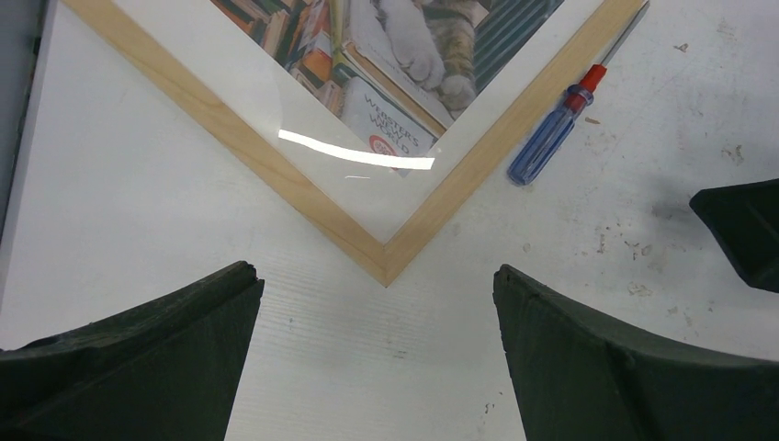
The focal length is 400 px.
Prompt: Where does the screwdriver at x=553, y=132 sit, left or right, with respect to the gripper? Answer in a sentence.
Response: Relative to the gripper, the screwdriver at x=553, y=132 is on the right.

Prompt: What is the remaining forward travel for the fingers to reach the screwdriver at x=553, y=132 (m)? Answer in a sentence.
Response: Along the gripper's pointing direction, the screwdriver at x=553, y=132 lies ahead of the fingertips by 0.156 metres.

